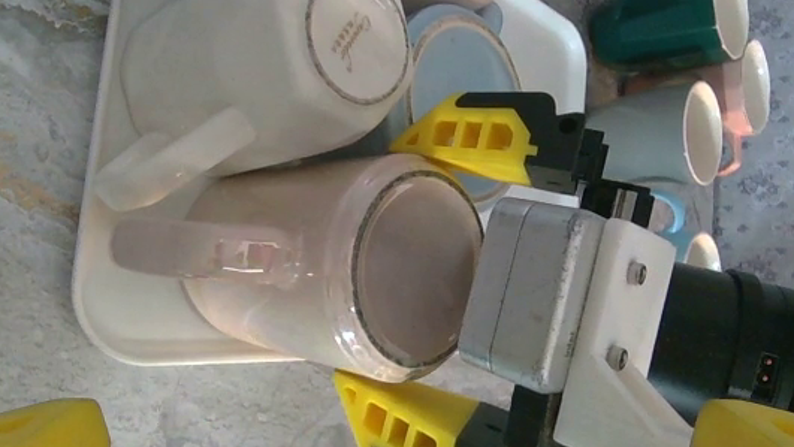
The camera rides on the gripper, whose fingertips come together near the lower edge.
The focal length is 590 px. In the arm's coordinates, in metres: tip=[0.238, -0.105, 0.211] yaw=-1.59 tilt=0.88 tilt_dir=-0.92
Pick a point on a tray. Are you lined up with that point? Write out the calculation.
Tray: at (99, 302)
Going straight down, the gripper lands at: (76, 322)
Error right in the image: about 0.011 m
Error up in the image: about 0.006 m
Image right, in the arm's axes = (cos(yaw), sin(yaw)) = (cos(-1.59), sin(-1.59)) = (-0.019, -1.000)
Image up, in the arm's axes = (-sin(yaw), cos(yaw)) = (1.000, -0.019)
Move = error right * image right + error up * image up = 0.011 * (-0.019, -1.000) + 0.006 * (1.000, -0.019) = (0.006, -0.011) m
Target = tip + move = (0.238, -0.105) + (0.006, -0.011) = (0.244, -0.116) m
Distance to move = sqrt(0.006^2 + (-0.011)^2) = 0.013 m
Lined up (within 0.02 m)? 0.013 < 0.02, so yes
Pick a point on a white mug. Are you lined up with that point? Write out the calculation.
White mug: at (248, 48)
Going straight down, the gripper lands at: (76, 322)
Error right in the image: about 0.027 m
Error up in the image: about 0.095 m
Image right, in the arm's axes = (cos(yaw), sin(yaw)) = (cos(-1.59), sin(-1.59)) = (-0.019, -1.000)
Image up, in the arm's axes = (-sin(yaw), cos(yaw)) = (1.000, -0.019)
Move = error right * image right + error up * image up = 0.027 * (-0.019, -1.000) + 0.095 * (1.000, -0.019) = (0.094, -0.029) m
Target = tip + move = (0.238, -0.105) + (0.094, -0.029) = (0.332, -0.134) m
Distance to move = sqrt(0.094^2 + (-0.029)^2) = 0.098 m
Lined up (within 0.02 m)? 0.098 >= 0.02, so no
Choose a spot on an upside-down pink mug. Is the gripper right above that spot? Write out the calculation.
Upside-down pink mug: at (278, 257)
Going straight down, the gripper lands at: (76, 322)
Error right in the image: about 0.041 m
Error up in the image: about 0.026 m
Image right, in the arm's axes = (cos(yaw), sin(yaw)) = (cos(-1.59), sin(-1.59)) = (-0.019, -1.000)
Image up, in the arm's axes = (-sin(yaw), cos(yaw)) = (1.000, -0.019)
Move = error right * image right + error up * image up = 0.041 * (-0.019, -1.000) + 0.026 * (1.000, -0.019) = (0.025, -0.041) m
Target = tip + move = (0.238, -0.105) + (0.025, -0.041) = (0.263, -0.146) m
Distance to move = sqrt(0.025^2 + (-0.041)^2) = 0.048 m
Lined up (within 0.02 m)? 0.048 >= 0.02, so no
